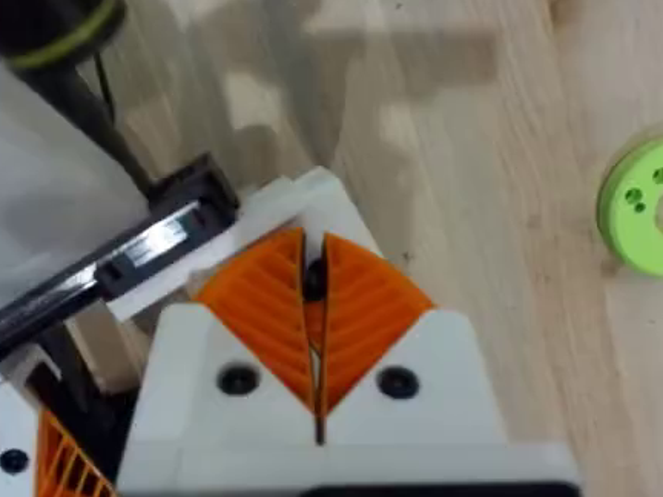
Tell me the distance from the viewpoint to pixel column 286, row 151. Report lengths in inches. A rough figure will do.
14

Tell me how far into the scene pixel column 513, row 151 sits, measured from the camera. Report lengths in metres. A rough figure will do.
0.36

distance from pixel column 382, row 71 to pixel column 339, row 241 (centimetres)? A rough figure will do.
18

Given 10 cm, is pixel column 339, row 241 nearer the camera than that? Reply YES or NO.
NO

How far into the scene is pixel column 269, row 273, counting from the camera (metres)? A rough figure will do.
0.18

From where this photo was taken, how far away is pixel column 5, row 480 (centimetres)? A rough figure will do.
20

